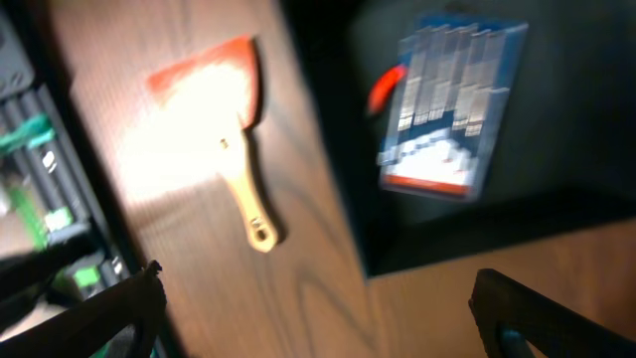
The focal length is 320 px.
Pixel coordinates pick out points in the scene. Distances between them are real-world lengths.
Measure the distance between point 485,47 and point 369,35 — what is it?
86 mm

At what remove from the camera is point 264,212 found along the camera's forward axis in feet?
0.961

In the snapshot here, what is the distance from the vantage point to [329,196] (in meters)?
0.291

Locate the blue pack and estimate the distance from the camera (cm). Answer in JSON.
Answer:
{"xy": [448, 109], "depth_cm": 24.4}

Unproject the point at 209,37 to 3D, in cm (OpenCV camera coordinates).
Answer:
(-9.1, -12.0, 27.5)

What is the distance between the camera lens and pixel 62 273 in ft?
1.087

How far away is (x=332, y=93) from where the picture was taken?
26.8cm

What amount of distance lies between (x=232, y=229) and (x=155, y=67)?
0.163 m

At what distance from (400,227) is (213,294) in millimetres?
202

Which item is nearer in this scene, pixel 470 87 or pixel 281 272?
pixel 470 87

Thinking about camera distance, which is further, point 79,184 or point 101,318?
point 79,184

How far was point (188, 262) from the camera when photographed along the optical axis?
0.326m

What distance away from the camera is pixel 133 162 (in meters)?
0.310

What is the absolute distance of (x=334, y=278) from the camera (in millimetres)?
309

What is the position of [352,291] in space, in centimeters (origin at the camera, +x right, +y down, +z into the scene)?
(3.6, 11.0, 30.9)

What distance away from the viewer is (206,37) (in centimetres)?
27.5

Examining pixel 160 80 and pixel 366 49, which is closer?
pixel 366 49

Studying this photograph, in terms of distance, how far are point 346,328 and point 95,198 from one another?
10.80 inches
